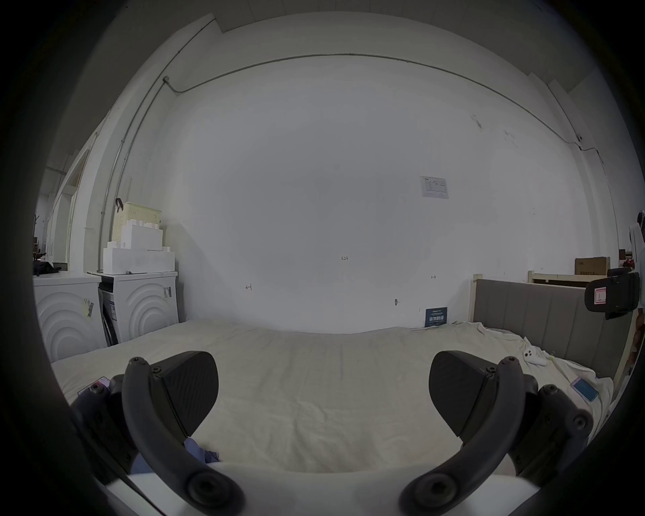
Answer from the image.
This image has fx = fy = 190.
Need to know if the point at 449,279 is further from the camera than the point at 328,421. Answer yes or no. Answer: yes
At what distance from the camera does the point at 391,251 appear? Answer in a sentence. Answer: The estimated depth of the point at 391,251 from the camera is 115.9cm.
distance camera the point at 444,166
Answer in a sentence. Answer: The camera's distance to the point at 444,166 comes out to 114.5cm.
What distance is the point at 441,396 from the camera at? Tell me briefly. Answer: The point at 441,396 sits 6.4cm from the camera.
